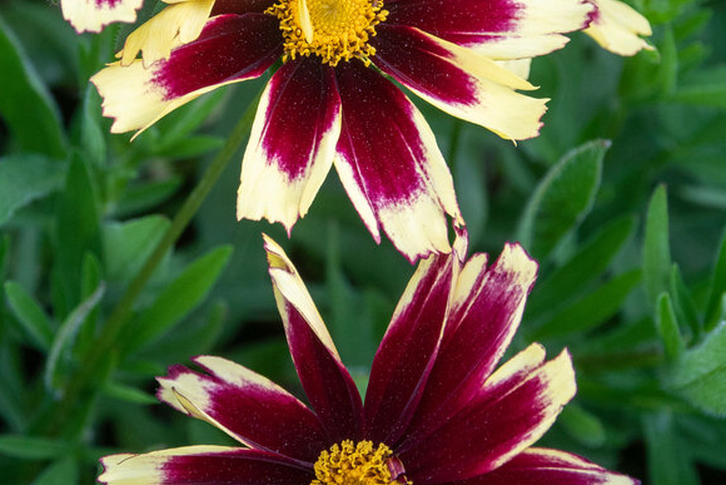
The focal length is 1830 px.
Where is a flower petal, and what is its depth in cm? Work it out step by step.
Location: (203, 479)
Opposite edges: (100, 479), (308, 479)
Size in the image = 308 − 100 = 208 px
True size ≈ 2.1 cm
Distance from the camera = focal length × true size / size in the image = 1830 × 2.1 / 208 = 18.5 cm
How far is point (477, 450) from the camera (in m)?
0.193
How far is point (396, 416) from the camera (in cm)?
20.0
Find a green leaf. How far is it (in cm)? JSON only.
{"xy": [15, 82], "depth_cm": 24.2}
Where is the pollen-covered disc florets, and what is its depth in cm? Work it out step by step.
Location: (328, 13)
Opposite edges: (269, 6), (383, 19)
Size in the image = √((383 − 269)² + (19 − 6)²) = 115 px
True size ≈ 1.2 cm
Distance from the camera = focal length × true size / size in the image = 1830 × 1.2 / 115 = 19.1 cm
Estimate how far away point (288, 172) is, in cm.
18.6
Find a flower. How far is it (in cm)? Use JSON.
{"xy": [363, 43], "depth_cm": 19.4}
